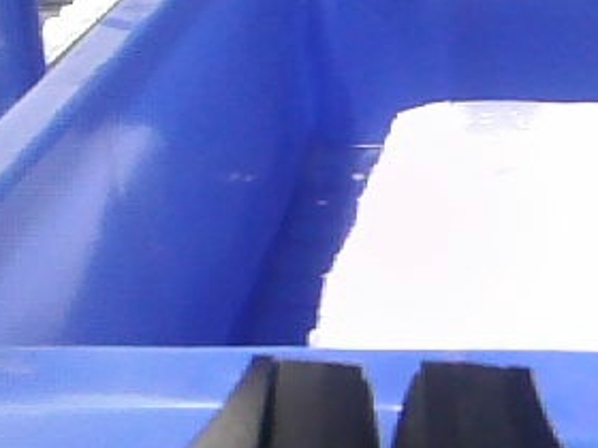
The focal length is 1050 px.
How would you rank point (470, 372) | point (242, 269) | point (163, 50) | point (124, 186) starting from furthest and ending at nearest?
point (242, 269) → point (163, 50) → point (124, 186) → point (470, 372)

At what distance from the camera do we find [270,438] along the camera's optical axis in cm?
10.1

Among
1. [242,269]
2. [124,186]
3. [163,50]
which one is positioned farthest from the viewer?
[242,269]

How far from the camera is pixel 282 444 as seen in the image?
101 millimetres

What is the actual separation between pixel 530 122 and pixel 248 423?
1.382 ft

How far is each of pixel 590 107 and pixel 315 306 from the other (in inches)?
6.71

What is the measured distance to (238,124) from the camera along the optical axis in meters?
0.46

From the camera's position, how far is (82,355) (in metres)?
0.18

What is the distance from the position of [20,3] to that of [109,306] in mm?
318

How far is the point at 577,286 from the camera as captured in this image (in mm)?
353

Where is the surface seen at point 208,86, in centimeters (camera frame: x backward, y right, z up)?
(-41.2, -3.5, 5.4)

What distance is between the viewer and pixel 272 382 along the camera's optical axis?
0.11 m

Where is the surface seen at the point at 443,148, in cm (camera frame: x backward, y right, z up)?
(-47.6, 6.6, 3.5)

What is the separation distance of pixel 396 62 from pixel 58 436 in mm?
474

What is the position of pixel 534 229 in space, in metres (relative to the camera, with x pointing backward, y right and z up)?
(-0.393, 0.089, -0.002)

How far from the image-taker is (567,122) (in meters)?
0.50

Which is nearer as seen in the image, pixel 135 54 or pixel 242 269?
pixel 135 54

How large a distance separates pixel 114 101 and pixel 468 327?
0.428 ft

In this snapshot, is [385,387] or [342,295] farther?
[342,295]

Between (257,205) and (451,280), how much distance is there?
14.8 cm

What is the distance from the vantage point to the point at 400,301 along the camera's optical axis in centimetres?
35.1

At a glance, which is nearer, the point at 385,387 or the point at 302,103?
the point at 385,387

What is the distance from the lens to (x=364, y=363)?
0.17 meters
